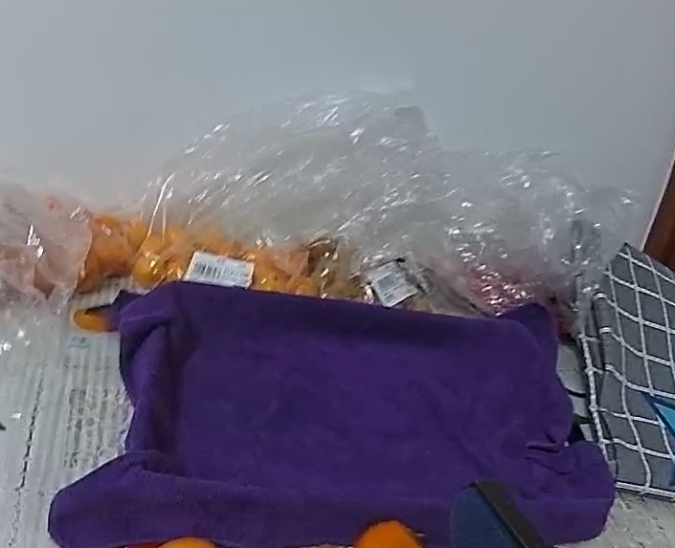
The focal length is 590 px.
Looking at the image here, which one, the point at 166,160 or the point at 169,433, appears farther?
the point at 166,160

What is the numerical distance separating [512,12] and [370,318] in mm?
375

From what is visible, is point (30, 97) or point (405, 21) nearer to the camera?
point (30, 97)

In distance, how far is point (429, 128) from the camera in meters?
0.63

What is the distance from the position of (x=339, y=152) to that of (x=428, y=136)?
0.330 feet

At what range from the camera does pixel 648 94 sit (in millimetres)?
681

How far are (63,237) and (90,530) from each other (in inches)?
10.25

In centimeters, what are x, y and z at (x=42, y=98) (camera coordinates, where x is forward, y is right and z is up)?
(49.4, -27.2, 17.3)

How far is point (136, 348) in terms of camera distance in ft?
1.30

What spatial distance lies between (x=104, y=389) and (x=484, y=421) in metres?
0.29

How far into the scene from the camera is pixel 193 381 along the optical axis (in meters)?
0.42

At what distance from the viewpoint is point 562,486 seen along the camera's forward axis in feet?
1.33

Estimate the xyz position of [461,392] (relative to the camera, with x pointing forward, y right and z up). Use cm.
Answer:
(48.0, 10.6, -9.6)

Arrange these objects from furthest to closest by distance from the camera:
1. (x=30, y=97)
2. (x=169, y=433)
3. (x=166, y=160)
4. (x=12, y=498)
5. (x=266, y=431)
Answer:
(x=166, y=160)
(x=30, y=97)
(x=266, y=431)
(x=169, y=433)
(x=12, y=498)

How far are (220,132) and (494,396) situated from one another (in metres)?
0.34

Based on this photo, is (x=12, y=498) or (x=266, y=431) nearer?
(x=12, y=498)

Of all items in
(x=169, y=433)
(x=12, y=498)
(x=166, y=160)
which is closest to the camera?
(x=12, y=498)

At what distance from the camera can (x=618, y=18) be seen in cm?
61.8

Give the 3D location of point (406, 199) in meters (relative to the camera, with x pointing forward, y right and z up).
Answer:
(0.572, 0.069, 0.072)

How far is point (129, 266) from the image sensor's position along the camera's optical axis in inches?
20.17

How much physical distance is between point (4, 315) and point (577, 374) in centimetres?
52.6

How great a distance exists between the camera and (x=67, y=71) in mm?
490

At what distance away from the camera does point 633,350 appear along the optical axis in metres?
0.54
